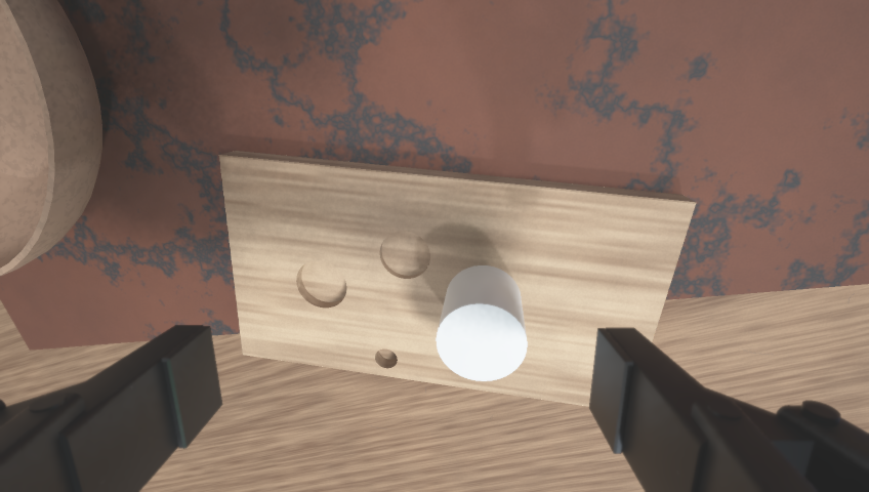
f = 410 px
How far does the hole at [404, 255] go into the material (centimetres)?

Approx. 0.3 cm.

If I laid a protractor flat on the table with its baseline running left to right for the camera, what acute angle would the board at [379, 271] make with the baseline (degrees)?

Approx. 4°.

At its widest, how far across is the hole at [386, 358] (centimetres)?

Approx. 1.1 cm.

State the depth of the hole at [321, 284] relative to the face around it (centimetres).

Approx. 0.5 cm.

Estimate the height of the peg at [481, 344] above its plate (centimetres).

Approx. 3.2 cm.

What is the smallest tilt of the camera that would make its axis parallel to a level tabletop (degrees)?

Approx. 68°.

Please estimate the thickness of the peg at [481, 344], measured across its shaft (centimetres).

Approx. 3.1 cm.

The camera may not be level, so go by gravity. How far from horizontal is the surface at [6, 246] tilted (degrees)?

Approx. 57°.

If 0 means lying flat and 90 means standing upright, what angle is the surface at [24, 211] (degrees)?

Approx. 37°.

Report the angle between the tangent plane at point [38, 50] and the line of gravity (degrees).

Approx. 2°.

